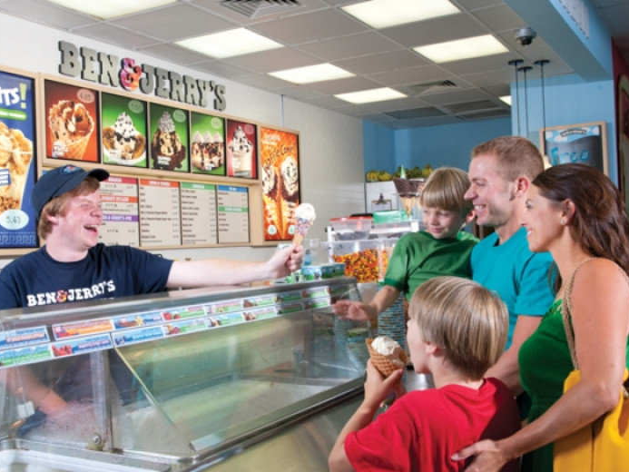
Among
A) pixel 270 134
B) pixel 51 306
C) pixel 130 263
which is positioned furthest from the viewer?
pixel 270 134

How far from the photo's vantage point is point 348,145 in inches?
365

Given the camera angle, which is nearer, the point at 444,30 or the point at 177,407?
the point at 177,407

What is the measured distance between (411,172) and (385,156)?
4.38 feet

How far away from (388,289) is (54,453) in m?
1.39

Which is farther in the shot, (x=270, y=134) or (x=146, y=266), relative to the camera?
(x=270, y=134)

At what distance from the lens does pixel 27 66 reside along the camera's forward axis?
489cm

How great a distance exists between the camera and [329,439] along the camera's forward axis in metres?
1.87

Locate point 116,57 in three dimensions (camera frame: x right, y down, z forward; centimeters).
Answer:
(-165, -149, 563)

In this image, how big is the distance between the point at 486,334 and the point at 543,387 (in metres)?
0.23

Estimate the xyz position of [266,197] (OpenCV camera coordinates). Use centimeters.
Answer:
(-53, -43, 747)

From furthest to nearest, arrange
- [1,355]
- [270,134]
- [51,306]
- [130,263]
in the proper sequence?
[270,134] > [130,263] > [51,306] > [1,355]

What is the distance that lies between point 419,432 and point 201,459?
0.49 metres

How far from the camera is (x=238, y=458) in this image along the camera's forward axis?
5.22 feet

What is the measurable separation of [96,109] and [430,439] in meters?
4.68

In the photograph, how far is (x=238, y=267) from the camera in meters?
2.49

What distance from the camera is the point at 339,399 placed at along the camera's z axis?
2045mm

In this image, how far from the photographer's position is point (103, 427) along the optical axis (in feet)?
5.19

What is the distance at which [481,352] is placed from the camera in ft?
4.95

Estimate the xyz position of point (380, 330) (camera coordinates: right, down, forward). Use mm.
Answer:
(297, 426, 3053)

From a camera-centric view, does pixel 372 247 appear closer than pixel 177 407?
No

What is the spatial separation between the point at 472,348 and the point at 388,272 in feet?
3.82

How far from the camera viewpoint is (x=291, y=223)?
7754 mm
